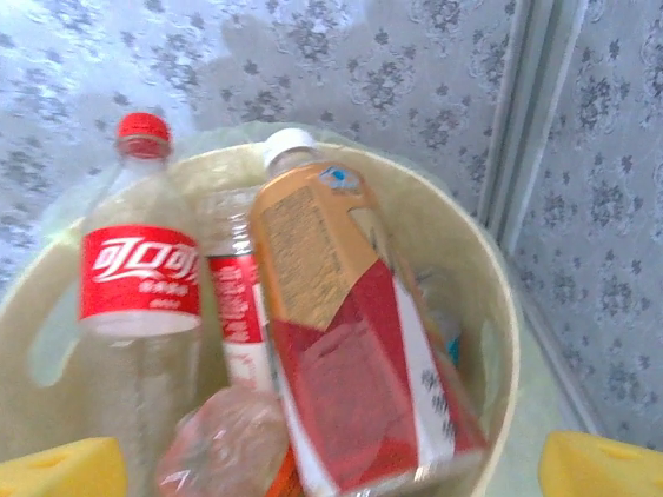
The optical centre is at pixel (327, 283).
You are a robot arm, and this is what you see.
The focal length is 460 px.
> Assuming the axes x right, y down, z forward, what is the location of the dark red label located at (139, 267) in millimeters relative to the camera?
(-92, -8, 225)
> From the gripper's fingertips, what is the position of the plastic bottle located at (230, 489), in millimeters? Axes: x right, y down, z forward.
(-39, 46, 86)
